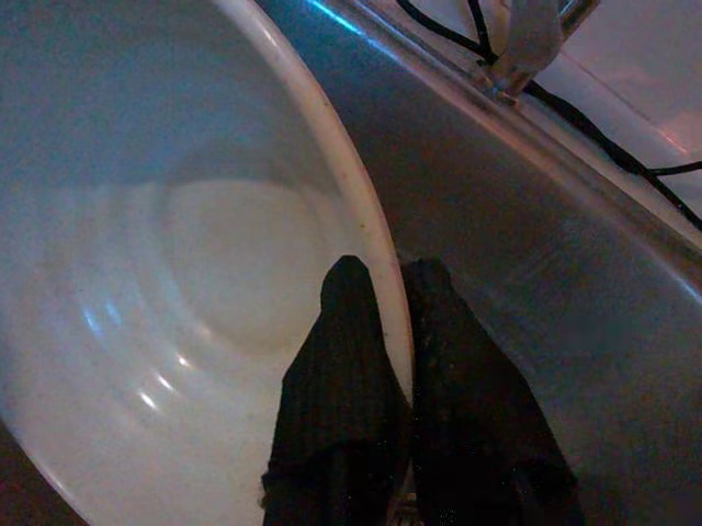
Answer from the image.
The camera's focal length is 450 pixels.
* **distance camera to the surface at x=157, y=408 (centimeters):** 15.5
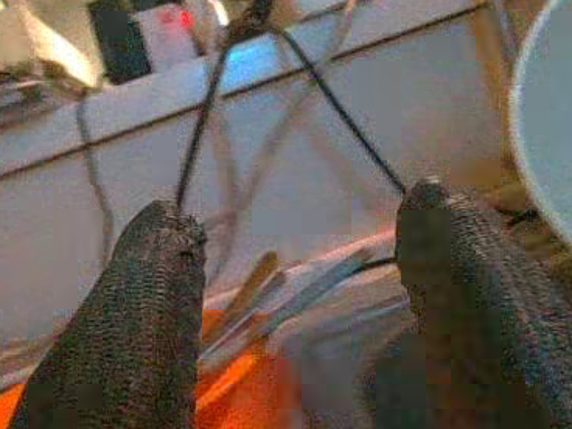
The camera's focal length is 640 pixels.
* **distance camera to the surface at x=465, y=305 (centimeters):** 7.6
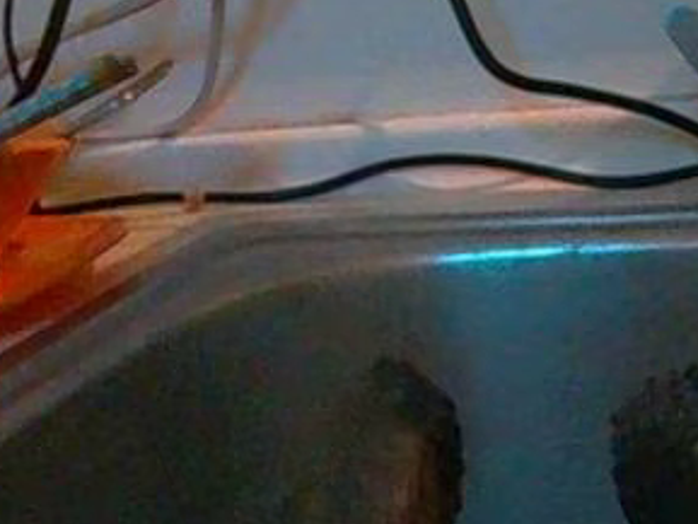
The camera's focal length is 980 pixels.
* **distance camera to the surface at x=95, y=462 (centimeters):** 31.6
